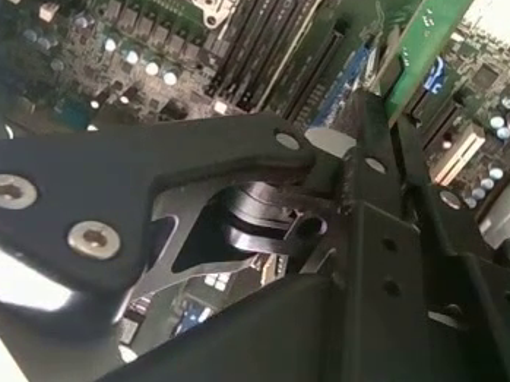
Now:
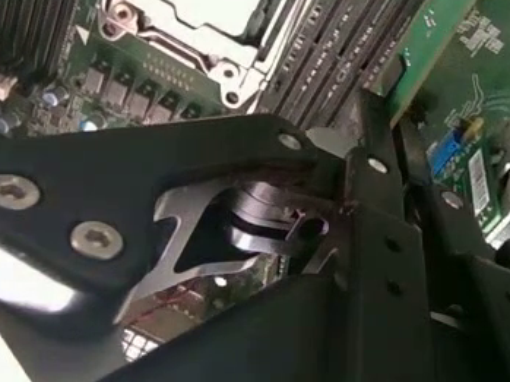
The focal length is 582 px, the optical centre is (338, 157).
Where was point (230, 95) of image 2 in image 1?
[209, 19]
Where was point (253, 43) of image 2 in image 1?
out of view
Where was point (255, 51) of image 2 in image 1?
out of view
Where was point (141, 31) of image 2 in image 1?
out of view
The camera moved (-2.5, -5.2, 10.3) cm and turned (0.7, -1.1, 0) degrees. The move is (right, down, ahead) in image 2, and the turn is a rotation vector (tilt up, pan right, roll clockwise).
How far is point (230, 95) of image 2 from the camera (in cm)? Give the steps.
Same point in image 1: (209, 19)
Lens distortion: small
Corrected for the turn = (209, 19) rotated by (-0.7, 1.1, 0) degrees = (221, 27)
Disparity in y = 27 - 95 = -68 px
Pixels from centre = 27 - 157 = -130 px
Depth = (focal length * move down - pixels from centre * move ahead) / disparity = (582 * (-5.2) - (-130) * 10.3) / (-68) = (-3026.4 - (-1339)) / (-68) = -1687.4 / (-68) = 24.8 cm
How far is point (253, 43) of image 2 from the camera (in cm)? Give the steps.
Same point in image 1: out of view, so can't triangulate
Estimated depth ≈ 22.2 cm
